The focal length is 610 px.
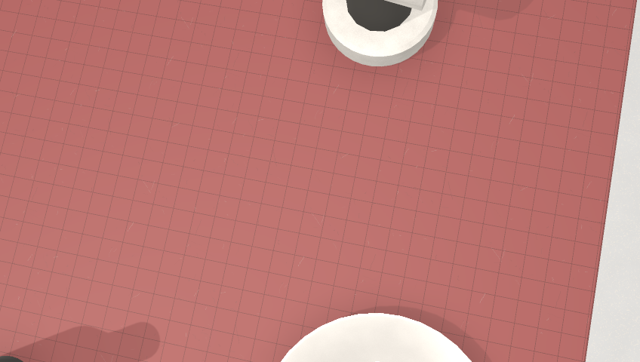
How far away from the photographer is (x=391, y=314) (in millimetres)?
513

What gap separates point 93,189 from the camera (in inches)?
22.54

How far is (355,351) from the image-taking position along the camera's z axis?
1.722ft

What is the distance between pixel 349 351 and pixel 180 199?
0.675ft

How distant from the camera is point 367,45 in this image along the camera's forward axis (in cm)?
53.4

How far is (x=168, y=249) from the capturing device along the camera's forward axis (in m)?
0.56

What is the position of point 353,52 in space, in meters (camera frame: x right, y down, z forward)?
(0.030, -0.115, 0.542)

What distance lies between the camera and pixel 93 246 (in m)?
0.56

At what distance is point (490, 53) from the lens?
560 mm

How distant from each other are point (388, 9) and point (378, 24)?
1.23 inches

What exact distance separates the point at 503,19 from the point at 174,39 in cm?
31.1

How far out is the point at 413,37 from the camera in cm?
53.2

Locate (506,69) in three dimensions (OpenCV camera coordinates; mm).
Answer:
(171, -103, 557)

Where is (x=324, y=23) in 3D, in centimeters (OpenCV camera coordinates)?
(0.4, -15.0, 57.7)

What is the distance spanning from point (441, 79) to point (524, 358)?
257mm

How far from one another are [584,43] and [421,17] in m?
0.15

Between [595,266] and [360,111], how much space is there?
0.25 meters

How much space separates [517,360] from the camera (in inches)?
20.53
